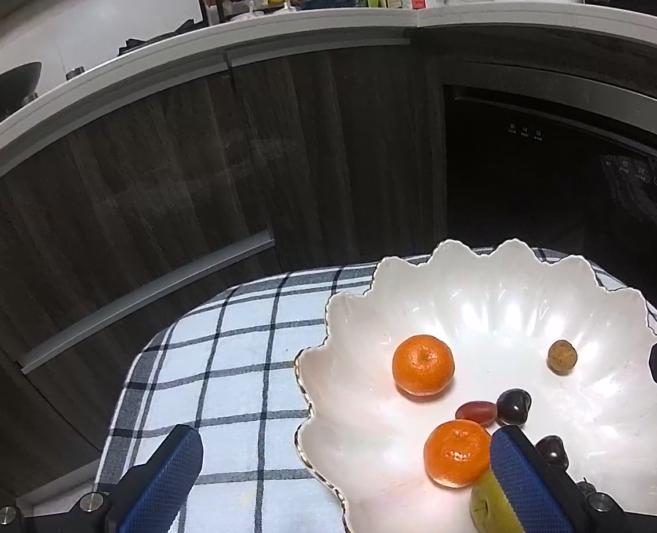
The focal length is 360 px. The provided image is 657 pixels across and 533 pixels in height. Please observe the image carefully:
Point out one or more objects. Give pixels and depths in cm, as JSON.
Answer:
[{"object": "white scalloped bowl", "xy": [611, 414], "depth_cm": 19.0}, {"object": "red date", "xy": [475, 411], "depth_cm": 21.2}, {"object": "checked cloth", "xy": [234, 374], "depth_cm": 30.8}]

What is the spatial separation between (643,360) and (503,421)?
132 millimetres

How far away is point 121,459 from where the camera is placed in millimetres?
236

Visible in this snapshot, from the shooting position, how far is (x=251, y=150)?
0.583 metres

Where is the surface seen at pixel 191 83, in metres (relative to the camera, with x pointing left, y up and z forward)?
(0.215, 0.299, 0.483)

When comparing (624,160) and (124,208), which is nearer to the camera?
(624,160)

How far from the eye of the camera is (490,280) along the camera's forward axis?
0.975ft

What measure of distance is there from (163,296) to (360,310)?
466 mm

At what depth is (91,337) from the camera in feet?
1.829

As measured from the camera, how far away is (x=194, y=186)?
0.562m

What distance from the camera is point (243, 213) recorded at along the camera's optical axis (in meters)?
0.627

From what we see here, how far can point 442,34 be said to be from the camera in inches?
22.50

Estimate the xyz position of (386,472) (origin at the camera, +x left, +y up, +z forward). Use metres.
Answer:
(-0.037, -0.131, 0.199)

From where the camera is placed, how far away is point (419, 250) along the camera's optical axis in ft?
2.886

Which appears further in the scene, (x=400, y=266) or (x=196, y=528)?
(x=400, y=266)

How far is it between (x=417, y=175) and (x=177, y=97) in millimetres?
523

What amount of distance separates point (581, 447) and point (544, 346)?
0.100m

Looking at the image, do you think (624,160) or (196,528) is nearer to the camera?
(196,528)
